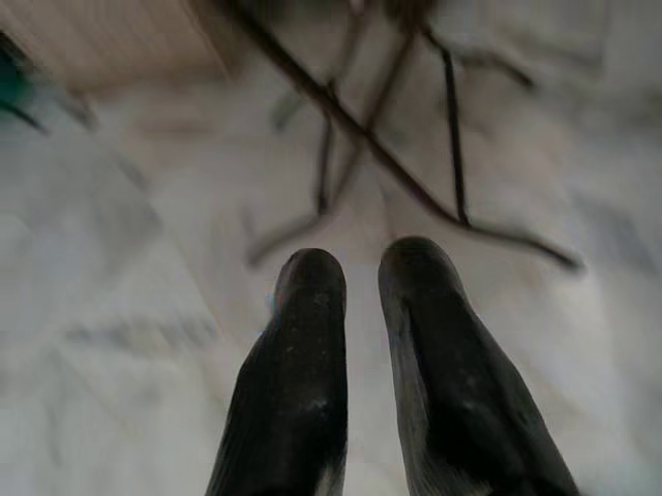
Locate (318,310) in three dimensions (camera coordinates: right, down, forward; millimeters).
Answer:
(-2, 10, 73)

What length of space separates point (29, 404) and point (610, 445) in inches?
41.24

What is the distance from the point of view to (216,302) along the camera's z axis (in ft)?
2.88

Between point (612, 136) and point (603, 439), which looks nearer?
point (603, 439)

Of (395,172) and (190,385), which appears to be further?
(190,385)

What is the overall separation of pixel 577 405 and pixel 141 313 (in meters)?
0.83

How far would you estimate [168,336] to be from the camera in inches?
34.21

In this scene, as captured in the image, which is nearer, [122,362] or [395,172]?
[395,172]

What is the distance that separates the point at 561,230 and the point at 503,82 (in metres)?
0.38

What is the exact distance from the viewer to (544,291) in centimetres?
76.1

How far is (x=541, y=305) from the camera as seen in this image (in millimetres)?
752

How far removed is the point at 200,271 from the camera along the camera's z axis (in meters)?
0.92

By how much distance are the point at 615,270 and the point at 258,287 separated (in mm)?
668

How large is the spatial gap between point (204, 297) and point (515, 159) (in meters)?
0.70

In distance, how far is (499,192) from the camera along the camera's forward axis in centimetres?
84.9

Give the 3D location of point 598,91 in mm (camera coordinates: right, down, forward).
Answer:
(558, -335, 893)

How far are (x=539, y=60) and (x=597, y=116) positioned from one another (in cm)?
19.7

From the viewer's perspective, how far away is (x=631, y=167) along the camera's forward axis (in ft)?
2.69

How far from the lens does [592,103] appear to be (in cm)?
88.4

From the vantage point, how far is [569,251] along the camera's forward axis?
785 mm

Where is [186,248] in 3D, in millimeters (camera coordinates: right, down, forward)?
(-327, -4, 958)
